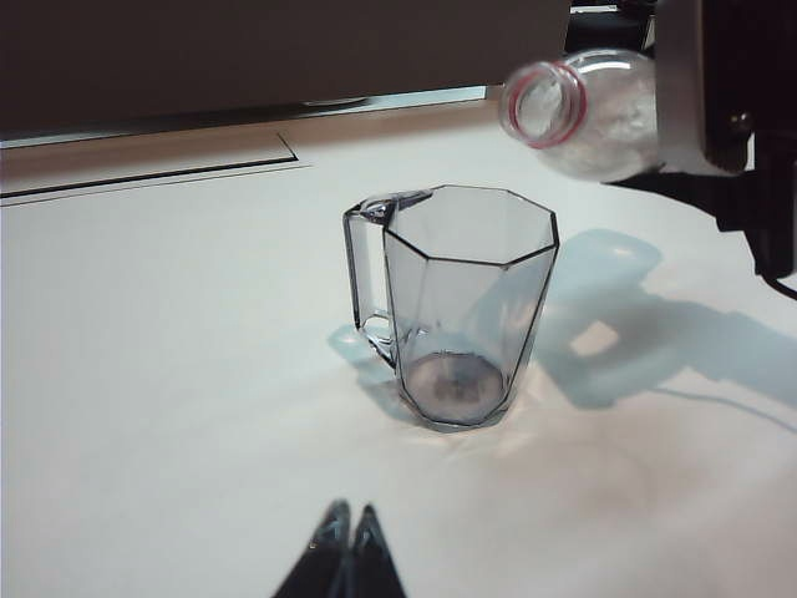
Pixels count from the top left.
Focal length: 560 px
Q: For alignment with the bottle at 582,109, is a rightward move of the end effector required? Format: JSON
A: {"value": true}
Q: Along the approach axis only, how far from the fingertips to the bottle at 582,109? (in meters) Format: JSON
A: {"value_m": 0.184}
